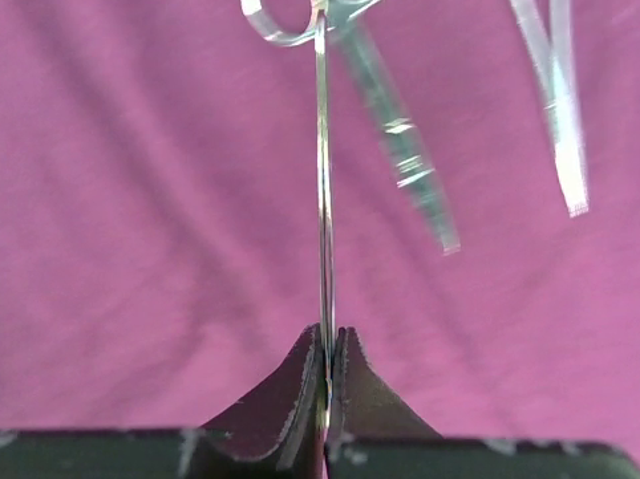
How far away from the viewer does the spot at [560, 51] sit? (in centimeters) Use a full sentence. Seen from the camera, the spot at [560, 51] lies at a depth of 18.8cm.
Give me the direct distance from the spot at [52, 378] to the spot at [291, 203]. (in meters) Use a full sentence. Measured in 3D, the distance from the spot at [52, 378] to the spot at [291, 203] is 0.179m.
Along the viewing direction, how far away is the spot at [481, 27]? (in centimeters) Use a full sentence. The range from the camera to the spot at [481, 27] is 18.5cm.
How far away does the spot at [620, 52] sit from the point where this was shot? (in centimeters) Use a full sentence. From the viewpoint of this photo, the spot at [620, 52] is 18.7cm away.
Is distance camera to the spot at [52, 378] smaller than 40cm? Yes.
